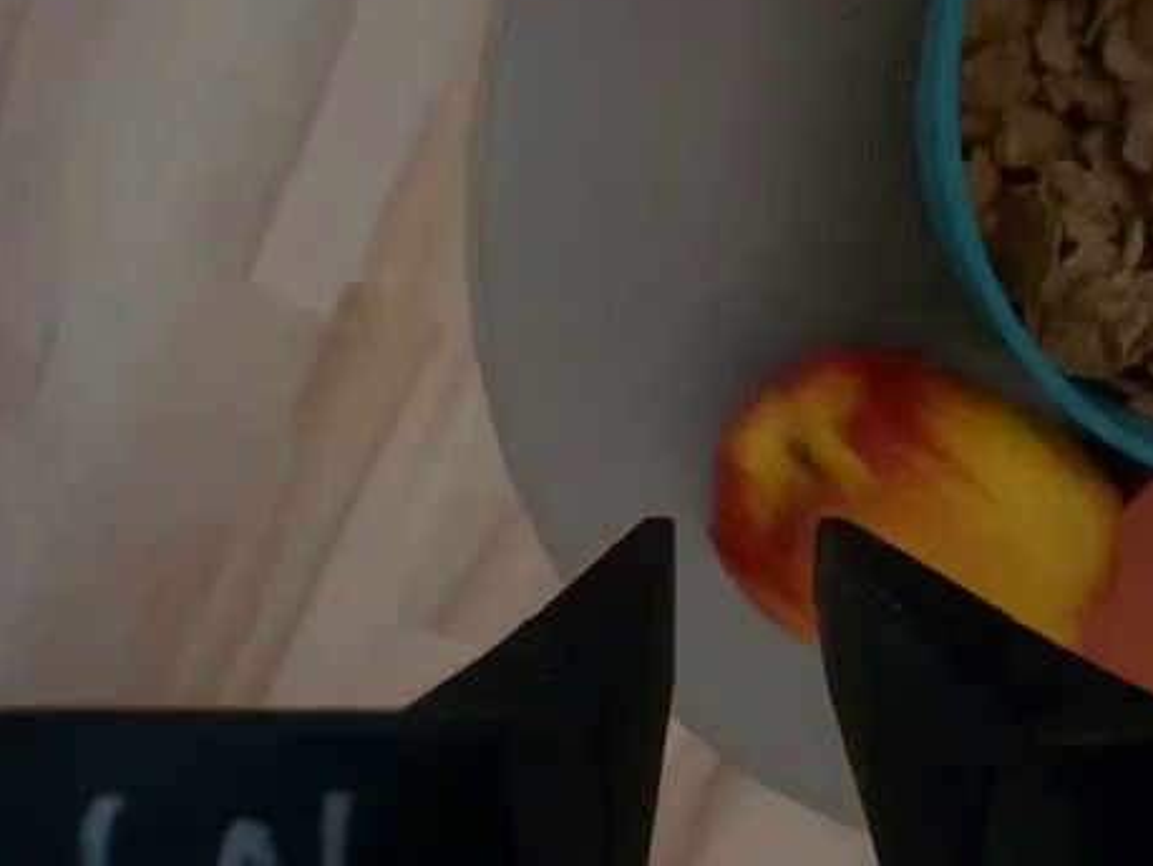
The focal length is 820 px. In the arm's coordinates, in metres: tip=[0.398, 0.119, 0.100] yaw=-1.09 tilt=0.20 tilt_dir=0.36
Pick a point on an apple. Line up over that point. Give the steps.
Apple: at (872, 446)
Spot straight below the gripper: (729, 470)
Error right in the image ≈ 0.027 m
Error up in the image ≈ 0.008 m
Image right, in the arm's axes = (cos(yaw), sin(yaw)) = (cos(-1.09), sin(-1.09)) = (0.462, -0.887)
Image up, in the arm's axes = (-sin(yaw), cos(yaw)) = (0.887, 0.462)
Move = error right × image right + error up × image up = 0.027 × (0.462, -0.887) + 0.008 × (0.887, 0.462) = (0.020, -0.020) m
Target = tip + move = (0.398, 0.119) + (0.020, -0.020) = (0.418, 0.099) m
Length of the move = √(0.020² + (-0.020)²) = 0.028 m
Lined up to begin with (within 0.02 m)? 0.028 ≥ 0.02, so no
